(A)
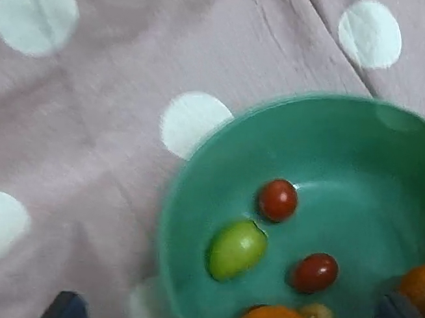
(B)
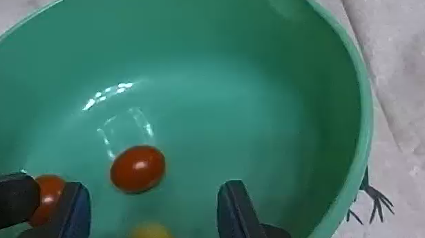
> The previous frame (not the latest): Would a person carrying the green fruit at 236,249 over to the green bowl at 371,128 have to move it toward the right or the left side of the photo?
right
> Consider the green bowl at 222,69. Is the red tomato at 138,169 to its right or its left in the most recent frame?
left
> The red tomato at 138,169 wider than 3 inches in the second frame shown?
nope
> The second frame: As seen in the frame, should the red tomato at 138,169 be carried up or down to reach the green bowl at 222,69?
up
